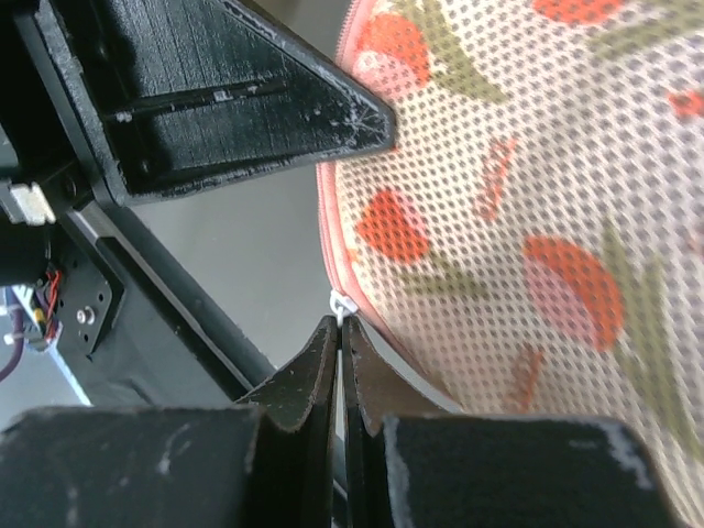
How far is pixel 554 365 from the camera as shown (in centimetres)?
10.4

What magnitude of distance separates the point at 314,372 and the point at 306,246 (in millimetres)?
136

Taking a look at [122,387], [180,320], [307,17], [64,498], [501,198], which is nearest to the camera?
[64,498]

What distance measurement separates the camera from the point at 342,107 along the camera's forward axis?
0.412 ft

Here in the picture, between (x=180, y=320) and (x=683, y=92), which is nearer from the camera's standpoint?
(x=683, y=92)

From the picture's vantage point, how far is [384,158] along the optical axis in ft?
0.426

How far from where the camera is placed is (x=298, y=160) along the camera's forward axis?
130 mm

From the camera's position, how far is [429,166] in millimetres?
119

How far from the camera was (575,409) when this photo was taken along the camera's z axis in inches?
3.95

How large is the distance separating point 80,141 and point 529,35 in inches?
4.59

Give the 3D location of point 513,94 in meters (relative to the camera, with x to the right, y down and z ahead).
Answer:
(0.040, -0.043, 0.106)

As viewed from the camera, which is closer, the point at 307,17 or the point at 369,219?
the point at 369,219

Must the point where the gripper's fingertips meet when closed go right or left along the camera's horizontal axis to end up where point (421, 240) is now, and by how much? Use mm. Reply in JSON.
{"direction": "right", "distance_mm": 23}

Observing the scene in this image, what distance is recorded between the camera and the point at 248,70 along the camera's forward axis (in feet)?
0.388

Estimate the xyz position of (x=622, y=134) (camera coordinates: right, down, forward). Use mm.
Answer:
(58, -29, 92)

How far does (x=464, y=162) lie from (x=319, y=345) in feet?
0.201

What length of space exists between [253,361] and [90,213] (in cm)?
18.4

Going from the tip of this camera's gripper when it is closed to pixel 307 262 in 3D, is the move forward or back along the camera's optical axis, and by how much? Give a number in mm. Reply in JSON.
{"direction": "forward", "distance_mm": 75}

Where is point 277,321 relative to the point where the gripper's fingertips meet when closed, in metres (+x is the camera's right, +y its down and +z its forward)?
(-0.037, 0.010, 0.089)

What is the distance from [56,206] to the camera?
4.16 inches

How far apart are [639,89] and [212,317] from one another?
256 mm

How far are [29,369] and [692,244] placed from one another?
1.602 ft

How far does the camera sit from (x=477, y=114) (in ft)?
0.363

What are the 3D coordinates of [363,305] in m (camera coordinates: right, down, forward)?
(0.004, 0.011, 0.131)

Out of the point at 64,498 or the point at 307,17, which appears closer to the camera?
the point at 64,498

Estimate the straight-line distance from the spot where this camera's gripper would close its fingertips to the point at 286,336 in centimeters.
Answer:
9.4

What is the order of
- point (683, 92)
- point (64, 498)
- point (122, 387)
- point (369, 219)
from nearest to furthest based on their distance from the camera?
point (64, 498) → point (683, 92) → point (369, 219) → point (122, 387)
